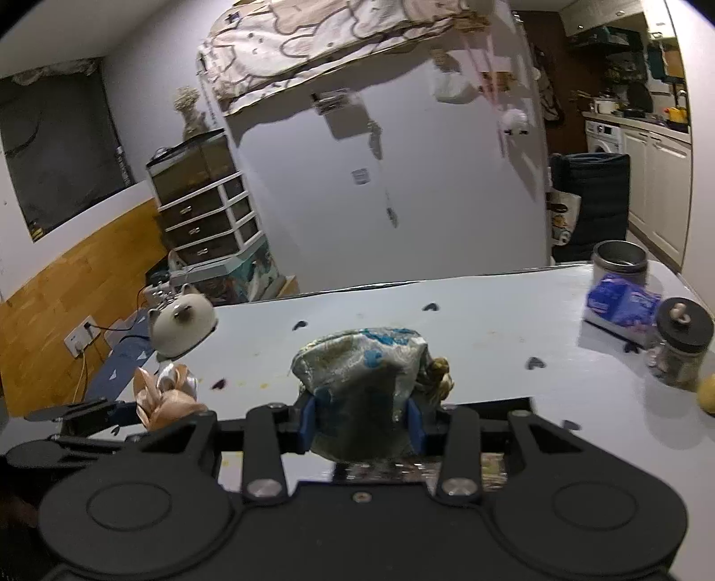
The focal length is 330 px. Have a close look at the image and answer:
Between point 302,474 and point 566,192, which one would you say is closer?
point 302,474

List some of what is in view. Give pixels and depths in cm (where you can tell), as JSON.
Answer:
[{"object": "cream cat-shaped plush", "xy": [181, 324], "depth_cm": 67.5}, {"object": "black-lidded glass jar", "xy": [682, 342]}, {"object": "blue tissue pack", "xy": [621, 304], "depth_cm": 38.3}, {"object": "silver-and-blue brocade fabric pouch", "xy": [364, 380], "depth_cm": 12.0}]

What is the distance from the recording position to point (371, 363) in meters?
0.12

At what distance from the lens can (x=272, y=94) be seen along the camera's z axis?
99.2 cm

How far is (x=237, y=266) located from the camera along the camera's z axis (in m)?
1.20

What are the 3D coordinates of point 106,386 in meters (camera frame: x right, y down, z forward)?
(-0.871, 0.257, 0.850)

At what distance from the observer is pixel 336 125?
107.6 cm

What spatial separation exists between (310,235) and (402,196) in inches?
16.75

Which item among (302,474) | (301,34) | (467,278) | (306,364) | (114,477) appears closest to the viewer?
(114,477)

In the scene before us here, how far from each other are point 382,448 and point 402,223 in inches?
47.17

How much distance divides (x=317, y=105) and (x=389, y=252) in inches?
25.30

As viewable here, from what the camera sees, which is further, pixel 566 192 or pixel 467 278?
pixel 566 192

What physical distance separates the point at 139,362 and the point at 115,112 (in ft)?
4.30

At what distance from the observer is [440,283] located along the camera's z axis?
0.66 metres

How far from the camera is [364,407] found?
0.12 metres

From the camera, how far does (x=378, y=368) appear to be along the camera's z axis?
4.74 inches

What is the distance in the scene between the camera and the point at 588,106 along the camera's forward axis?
82.62 inches

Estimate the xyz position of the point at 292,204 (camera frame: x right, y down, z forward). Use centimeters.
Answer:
(-29.6, -43.3, 130.0)
